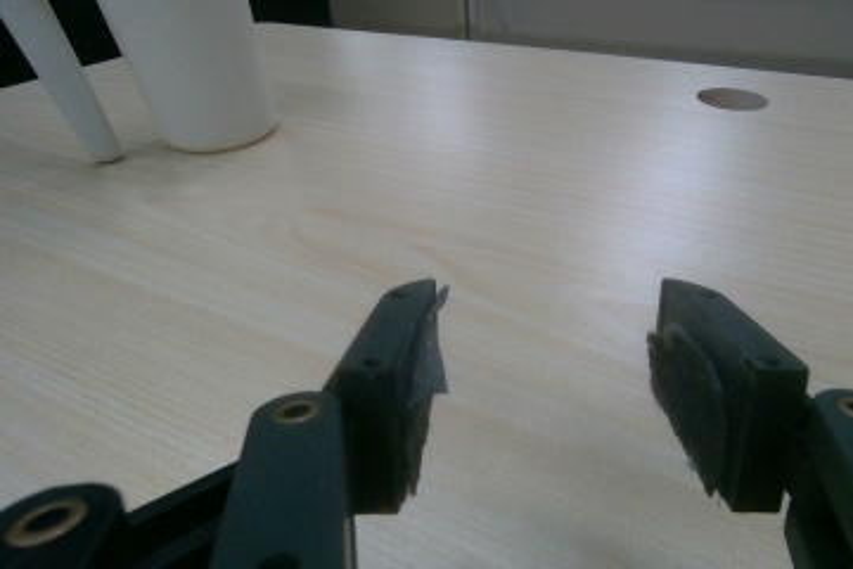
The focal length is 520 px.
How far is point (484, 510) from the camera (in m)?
0.136
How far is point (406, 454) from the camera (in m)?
0.076
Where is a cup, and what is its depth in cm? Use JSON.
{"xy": [183, 39], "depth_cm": 27.1}
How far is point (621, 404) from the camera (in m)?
0.162
